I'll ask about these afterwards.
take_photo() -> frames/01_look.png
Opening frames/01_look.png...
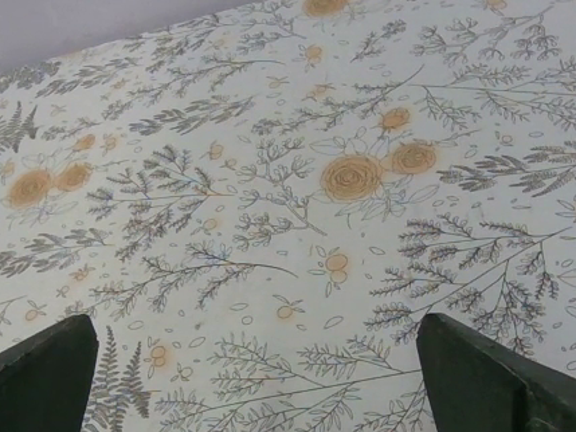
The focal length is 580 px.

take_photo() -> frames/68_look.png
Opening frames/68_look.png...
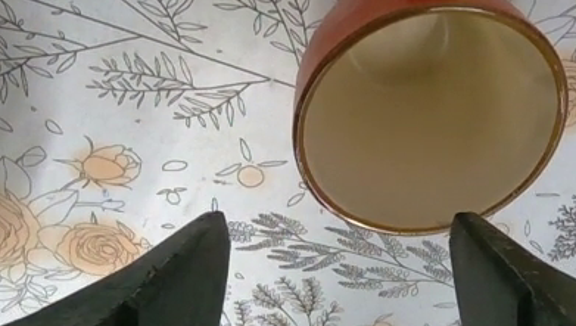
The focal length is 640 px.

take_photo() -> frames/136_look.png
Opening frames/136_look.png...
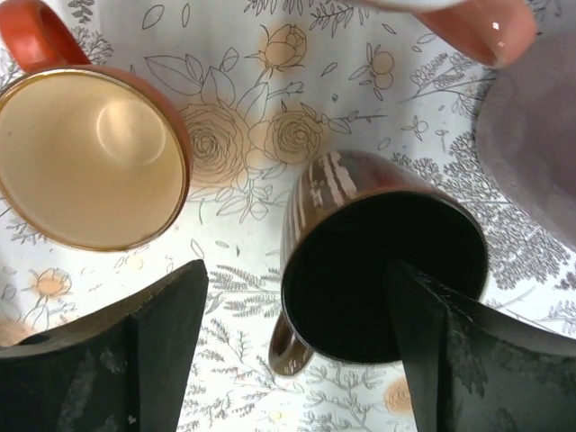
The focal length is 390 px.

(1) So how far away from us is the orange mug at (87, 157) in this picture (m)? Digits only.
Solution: 0.155
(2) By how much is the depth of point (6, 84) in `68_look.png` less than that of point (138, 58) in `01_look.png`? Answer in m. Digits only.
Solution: 0.336
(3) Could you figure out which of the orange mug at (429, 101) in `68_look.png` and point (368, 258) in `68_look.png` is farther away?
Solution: point (368, 258) in `68_look.png`
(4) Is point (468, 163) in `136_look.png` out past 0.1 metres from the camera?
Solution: Yes.
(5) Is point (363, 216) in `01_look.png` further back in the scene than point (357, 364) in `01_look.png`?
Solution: Yes.
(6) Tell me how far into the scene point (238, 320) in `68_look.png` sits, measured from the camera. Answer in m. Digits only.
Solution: 0.266
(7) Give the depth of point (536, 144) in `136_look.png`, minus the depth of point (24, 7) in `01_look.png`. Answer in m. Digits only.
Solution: -0.418
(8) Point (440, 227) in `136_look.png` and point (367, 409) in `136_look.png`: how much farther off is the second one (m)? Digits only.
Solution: 0.143
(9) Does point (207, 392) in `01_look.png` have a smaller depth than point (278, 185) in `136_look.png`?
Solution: No.
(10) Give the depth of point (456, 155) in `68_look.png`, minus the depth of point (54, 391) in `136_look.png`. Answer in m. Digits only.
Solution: 0.101
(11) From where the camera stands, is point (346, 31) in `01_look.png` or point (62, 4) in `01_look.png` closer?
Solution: point (346, 31) in `01_look.png`
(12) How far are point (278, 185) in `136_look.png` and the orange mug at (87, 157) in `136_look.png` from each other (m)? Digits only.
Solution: 0.085
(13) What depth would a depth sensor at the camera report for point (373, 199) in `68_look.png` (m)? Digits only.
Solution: 0.155
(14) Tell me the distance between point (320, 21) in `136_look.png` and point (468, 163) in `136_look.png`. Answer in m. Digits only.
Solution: 0.103
